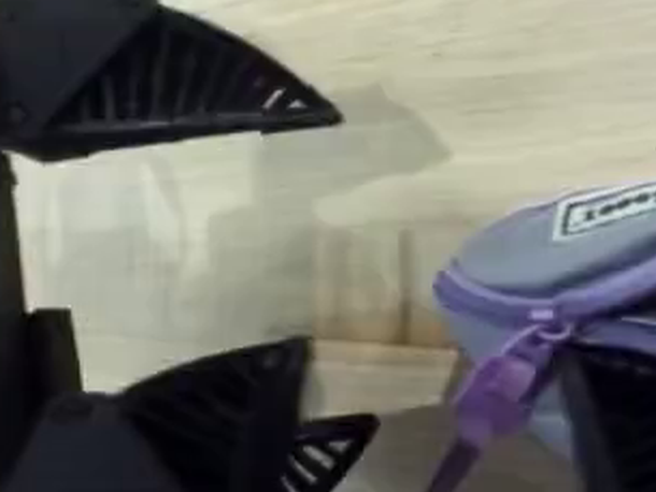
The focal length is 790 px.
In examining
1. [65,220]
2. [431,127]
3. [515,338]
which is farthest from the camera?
[65,220]

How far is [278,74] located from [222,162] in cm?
14.2

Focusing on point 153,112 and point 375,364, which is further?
point 375,364

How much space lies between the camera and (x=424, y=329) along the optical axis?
0.986 ft

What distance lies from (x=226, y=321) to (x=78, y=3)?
16.4 centimetres

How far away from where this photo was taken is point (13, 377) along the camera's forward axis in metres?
0.24

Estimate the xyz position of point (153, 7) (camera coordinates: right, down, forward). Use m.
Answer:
(-0.048, -0.067, 0.232)

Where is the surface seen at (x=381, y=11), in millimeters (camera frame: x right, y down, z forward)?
(24, -100, 339)

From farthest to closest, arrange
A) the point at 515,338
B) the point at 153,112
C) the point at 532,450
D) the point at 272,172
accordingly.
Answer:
the point at 272,172 > the point at 532,450 > the point at 153,112 > the point at 515,338

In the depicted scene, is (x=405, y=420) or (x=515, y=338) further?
(x=405, y=420)

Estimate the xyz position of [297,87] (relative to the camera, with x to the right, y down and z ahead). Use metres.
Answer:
(-0.008, -0.048, 0.242)

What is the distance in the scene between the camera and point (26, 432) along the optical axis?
239 millimetres

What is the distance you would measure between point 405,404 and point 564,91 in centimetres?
13.2

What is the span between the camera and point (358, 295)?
1.052 ft

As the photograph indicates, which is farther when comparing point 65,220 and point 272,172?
point 65,220

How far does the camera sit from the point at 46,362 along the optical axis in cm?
25.6

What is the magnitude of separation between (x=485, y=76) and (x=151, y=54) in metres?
0.13

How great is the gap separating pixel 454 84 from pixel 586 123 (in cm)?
5.8

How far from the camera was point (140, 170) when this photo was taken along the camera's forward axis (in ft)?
1.34

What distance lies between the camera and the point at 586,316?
0.665 feet

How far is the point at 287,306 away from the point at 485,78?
0.413ft

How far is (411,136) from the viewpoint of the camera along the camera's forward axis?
0.32 metres

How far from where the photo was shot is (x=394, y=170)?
1.054 ft
